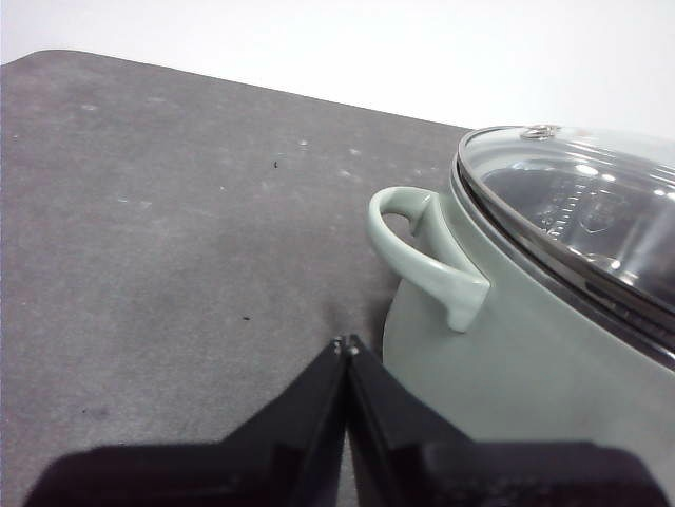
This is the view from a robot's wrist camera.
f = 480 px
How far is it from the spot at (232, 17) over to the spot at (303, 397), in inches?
28 inches
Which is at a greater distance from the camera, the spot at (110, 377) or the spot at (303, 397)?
the spot at (110, 377)
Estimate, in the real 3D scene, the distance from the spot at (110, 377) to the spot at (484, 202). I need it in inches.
8 inches
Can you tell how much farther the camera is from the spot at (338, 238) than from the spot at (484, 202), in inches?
8 inches
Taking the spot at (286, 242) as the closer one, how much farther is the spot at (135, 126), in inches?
5 inches
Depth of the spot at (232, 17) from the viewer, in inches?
27 inches
